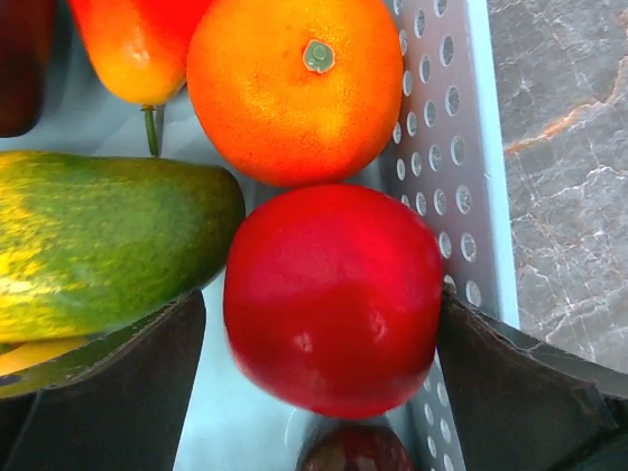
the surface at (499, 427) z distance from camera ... 9.3 centimeters
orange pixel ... (295, 72)
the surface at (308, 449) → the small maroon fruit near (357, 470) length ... 2.4 centimeters
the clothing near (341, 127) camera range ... not in the image
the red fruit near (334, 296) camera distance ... 12.0 centimeters
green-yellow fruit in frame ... yes
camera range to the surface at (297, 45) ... 13.4 centimeters
